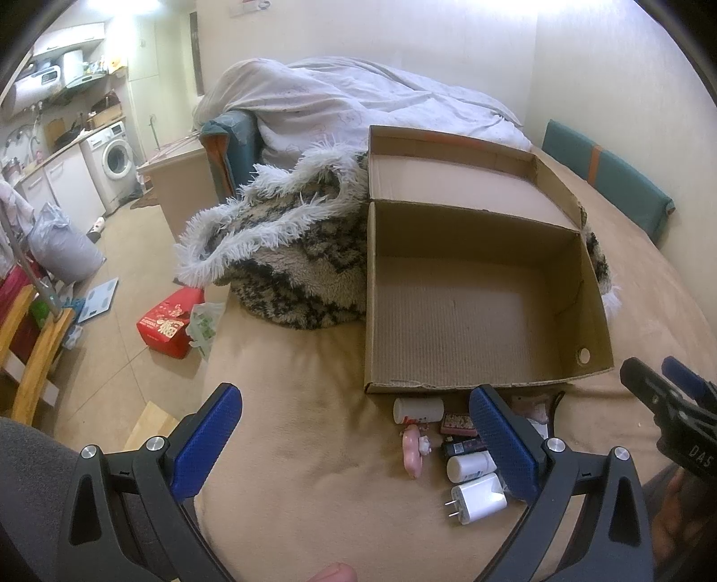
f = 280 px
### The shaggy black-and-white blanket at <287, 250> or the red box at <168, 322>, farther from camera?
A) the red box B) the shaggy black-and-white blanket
A

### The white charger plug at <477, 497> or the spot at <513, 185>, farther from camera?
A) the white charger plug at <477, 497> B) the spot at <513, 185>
B

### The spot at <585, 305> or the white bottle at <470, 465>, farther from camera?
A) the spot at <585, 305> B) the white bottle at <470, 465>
A

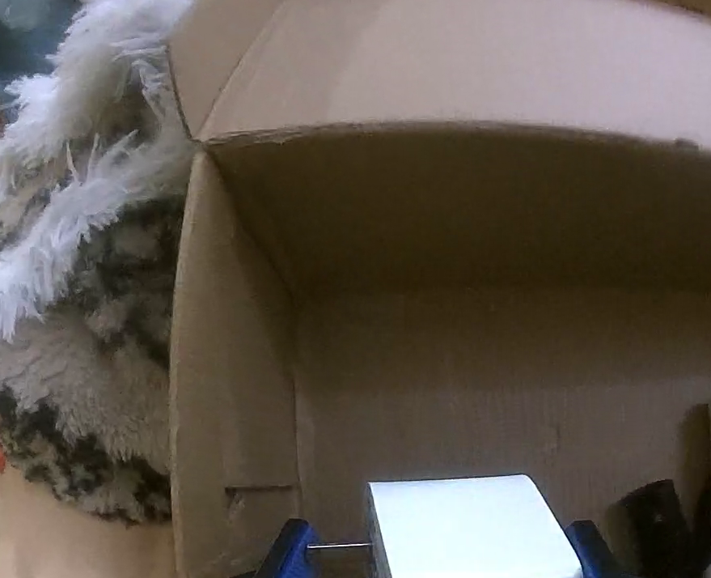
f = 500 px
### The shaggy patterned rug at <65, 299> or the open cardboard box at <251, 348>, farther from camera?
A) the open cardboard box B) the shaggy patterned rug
B

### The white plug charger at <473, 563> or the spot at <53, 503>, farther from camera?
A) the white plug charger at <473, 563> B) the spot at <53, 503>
B

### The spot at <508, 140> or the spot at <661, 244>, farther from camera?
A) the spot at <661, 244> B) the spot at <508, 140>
A

